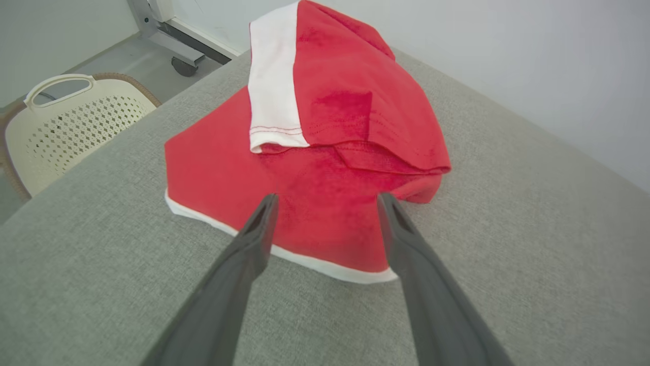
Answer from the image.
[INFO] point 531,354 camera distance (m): 0.148
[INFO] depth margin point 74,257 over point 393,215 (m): 0.056
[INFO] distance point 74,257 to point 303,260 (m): 0.148
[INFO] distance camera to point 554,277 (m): 0.177
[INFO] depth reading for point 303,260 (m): 0.136
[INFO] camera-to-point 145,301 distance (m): 0.139
